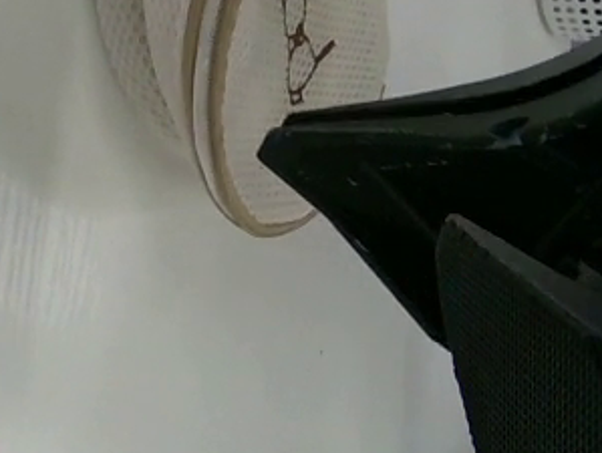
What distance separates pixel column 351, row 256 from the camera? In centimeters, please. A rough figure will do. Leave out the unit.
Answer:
48
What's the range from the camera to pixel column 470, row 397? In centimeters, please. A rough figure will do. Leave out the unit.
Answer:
14
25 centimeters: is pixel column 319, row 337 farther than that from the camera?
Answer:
yep
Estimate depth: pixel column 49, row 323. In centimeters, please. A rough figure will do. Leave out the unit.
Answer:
29
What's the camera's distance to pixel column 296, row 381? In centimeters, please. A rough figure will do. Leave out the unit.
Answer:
44
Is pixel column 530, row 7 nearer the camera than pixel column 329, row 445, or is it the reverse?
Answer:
pixel column 329, row 445
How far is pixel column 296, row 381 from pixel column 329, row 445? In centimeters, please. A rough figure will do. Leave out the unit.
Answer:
6
